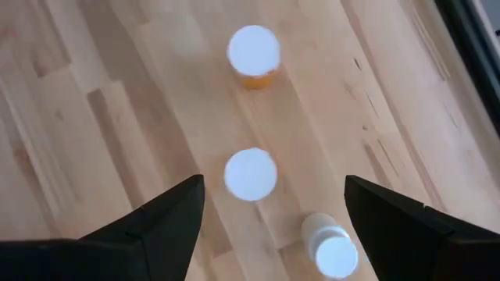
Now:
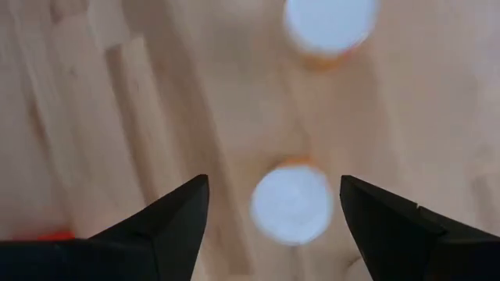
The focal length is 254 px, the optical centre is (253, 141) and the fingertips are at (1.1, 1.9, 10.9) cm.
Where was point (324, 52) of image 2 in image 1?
[258, 76]
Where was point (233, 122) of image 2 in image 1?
[201, 135]
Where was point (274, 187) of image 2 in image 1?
[237, 164]
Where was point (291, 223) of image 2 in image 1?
[251, 184]
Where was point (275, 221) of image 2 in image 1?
[240, 186]
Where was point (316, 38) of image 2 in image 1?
[250, 67]
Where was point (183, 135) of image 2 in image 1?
[163, 152]
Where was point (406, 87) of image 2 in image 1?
[313, 93]
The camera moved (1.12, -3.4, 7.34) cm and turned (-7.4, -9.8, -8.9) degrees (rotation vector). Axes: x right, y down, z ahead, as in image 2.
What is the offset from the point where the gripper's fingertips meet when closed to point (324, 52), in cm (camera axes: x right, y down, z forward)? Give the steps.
Same point in image 1: (258, 76)
Lens distortion: small
Without the rotation = (258, 76) rotated by (7.4, 9.8, 8.9) degrees = (317, 43)
Parallax in y = 43 - 52 = -9 px, too small to triangulate
Estimated depth ≈ 13.2 cm
Right of the camera = (x - centre x) * depth / focal length = (324 - 253) * 13.2 / 254 = 3.7 cm
Down from the camera = (y - centre y) * depth / focal length = (52 - 141) * 13.2 / 254 = -4.6 cm
From the fingertips = (right, down, depth) - fingertips = (3.7, -4.6, 13.2) - (1.1, 1.9, 10.9) = (2.6, -6.5, 2.3) cm
Is that point where the fingertips would close? no
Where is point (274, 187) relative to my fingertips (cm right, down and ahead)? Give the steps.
Same point in image 1: (237, 164)
Lens distortion: small
Without the rotation = (237, 164) rotated by (7.4, 9.8, 8.9) degrees = (280, 132)
Parallax in y = 132 - 187 = -55 px
Pixels from centre = 132 - 141 = -9 px
Depth = (focal length * move down - pixels from centre * move ahead) / parallax = (254 * (-3.4) - (-9) * 7.34) / (-55) = (-863.6 - (-66.06)) / (-55) = -797.54 / (-55) = 14.5 cm
Right of the camera = (x - centre x) * depth / focal length = (274 - 253) * 14.5 / 254 = 1.2 cm
Down from the camera = (y - centre y) * depth / focal length = (187 - 141) * 14.5 / 254 = 2.6 cm
From the fingertips = (right, down, depth) - fingertips = (1.2, 2.6, 14.5) - (1.1, 1.9, 10.9) = (0.1, 0.7, 3.6) cm
Is that point where the fingertips would close? no
